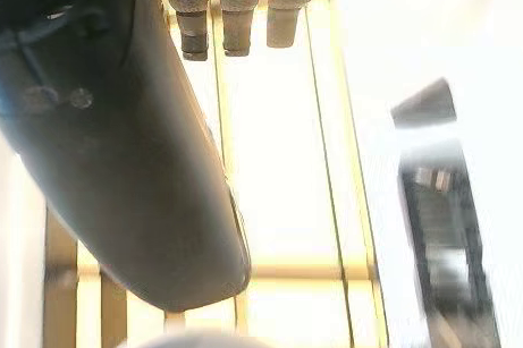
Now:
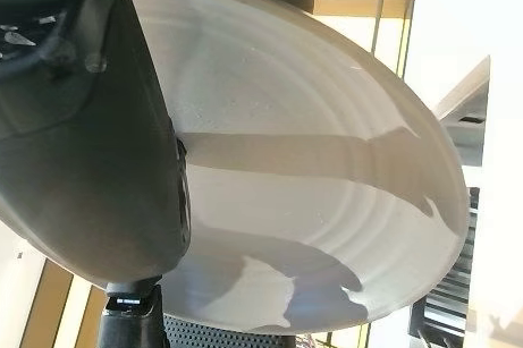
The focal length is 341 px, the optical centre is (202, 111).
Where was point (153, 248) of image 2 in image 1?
on the gripper
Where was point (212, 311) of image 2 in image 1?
out of view
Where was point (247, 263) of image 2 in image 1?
out of view
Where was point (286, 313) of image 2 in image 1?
out of view
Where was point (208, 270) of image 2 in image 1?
out of view
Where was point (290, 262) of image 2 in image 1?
out of view
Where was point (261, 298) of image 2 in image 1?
out of view
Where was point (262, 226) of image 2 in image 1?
out of view
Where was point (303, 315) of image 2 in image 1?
out of view
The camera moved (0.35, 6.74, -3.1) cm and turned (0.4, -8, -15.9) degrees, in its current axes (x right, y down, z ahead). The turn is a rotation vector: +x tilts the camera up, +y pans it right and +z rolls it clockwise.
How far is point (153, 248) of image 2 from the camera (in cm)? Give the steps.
Same point in image 1: it moves with the camera, so can't triangulate
Estimated depth ~ 8.7 cm
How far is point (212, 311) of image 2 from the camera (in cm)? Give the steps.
Same point in image 1: out of view, so can't triangulate
Estimated depth ~ 17.6 cm
